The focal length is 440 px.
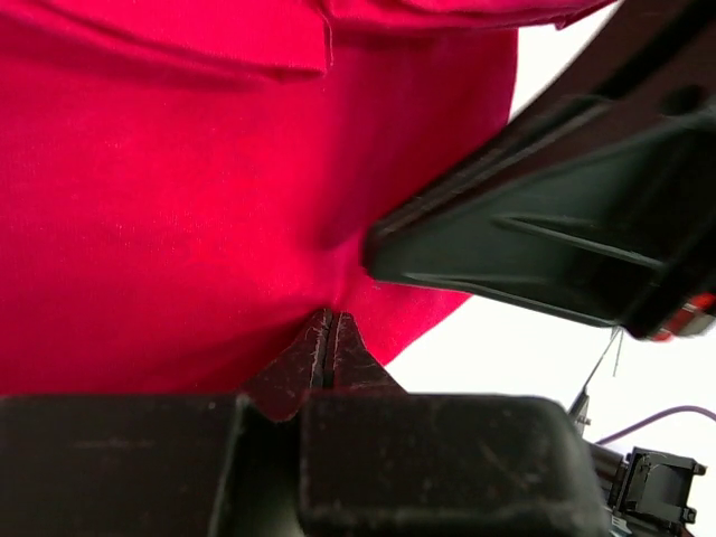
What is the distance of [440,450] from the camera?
0.032 m

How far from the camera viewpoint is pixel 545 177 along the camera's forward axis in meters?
0.108

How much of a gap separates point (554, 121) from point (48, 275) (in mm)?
124

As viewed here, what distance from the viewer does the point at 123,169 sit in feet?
0.299

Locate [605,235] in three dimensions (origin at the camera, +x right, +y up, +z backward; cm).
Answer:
(7.3, 1.1, -12.4)

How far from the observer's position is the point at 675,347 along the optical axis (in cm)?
67.2

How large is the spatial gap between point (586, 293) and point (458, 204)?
0.192ft

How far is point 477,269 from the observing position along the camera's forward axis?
0.415 feet

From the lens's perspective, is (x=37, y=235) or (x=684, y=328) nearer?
(x=37, y=235)

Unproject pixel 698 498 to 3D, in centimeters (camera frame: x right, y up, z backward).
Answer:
(32.5, -21.0, -40.6)

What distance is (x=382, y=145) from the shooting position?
0.148m

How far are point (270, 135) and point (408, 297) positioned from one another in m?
0.096

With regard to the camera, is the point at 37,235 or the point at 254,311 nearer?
the point at 37,235

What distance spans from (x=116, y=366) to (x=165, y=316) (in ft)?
0.049

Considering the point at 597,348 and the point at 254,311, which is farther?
the point at 597,348

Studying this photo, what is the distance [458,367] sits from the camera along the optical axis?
259 mm

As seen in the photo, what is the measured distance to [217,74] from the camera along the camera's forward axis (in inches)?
3.90

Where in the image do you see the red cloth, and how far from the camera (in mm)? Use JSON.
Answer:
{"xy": [203, 191], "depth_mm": 105}
